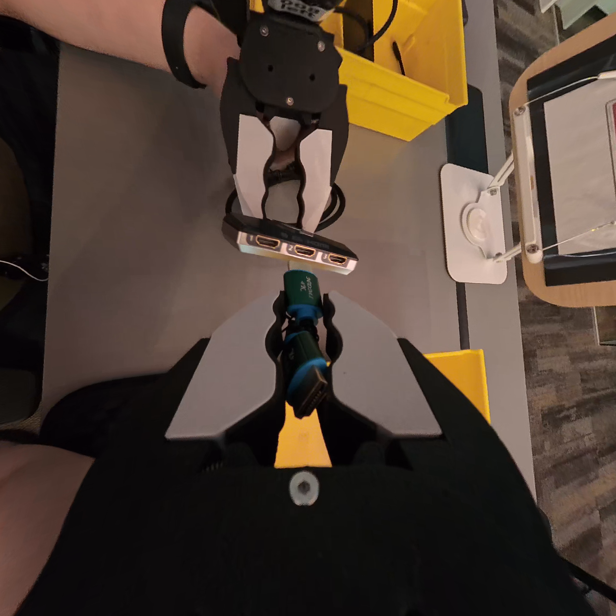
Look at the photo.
Input: Is it the surface at x=68, y=164 or the surface at x=350, y=243 that's closer to the camera? Reply in plain English.
Output: When the surface at x=68, y=164 and the surface at x=350, y=243 are compared by distance to the camera, the closer is the surface at x=68, y=164.
Input: Note to self: check how much farther the surface at x=345, y=51 is from the camera than the surface at x=437, y=409. In millimetres, please. Reply in plain English.
Output: The range offset of the surface at x=345, y=51 beyond the surface at x=437, y=409 is 224 millimetres.
Input: Estimate the camera's range to the surface at x=449, y=432. In millimetres, please. Reply in plain English.
Output: From the lens, the surface at x=449, y=432 is about 64 millimetres away.
Input: I need the actual distance from the surface at x=68, y=164 to the surface at x=615, y=388, not the on-screen one. In millimetres, please. Reply in plain English.
Output: Going straight from the surface at x=68, y=164 to the surface at x=615, y=388 covers 3341 millimetres.
Input: Give the depth of the surface at x=613, y=337 relative to the camera. In millimetres, please. Reply in plain English.
Output: Measured from the camera, the surface at x=613, y=337 is 2119 millimetres away.
